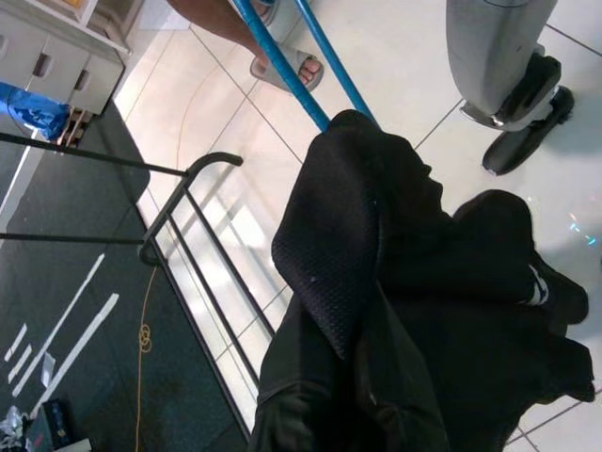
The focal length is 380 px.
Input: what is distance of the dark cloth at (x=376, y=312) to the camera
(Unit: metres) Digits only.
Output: 0.07
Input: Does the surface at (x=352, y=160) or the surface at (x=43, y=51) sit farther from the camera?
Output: surface at (x=43, y=51)
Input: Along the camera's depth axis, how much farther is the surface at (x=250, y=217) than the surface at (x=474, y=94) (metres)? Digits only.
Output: 0.67
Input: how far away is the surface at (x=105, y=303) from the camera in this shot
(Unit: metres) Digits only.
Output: 1.48
